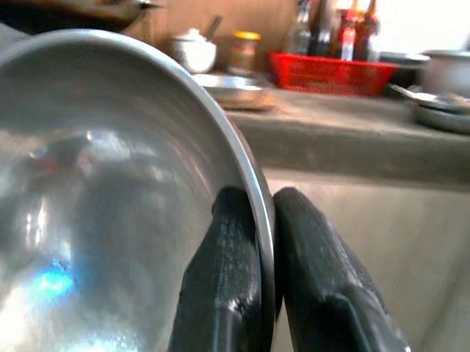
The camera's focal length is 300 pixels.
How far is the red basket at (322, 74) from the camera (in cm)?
78.6
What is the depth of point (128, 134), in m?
0.12
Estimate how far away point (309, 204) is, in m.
0.08
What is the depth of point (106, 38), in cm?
9.0
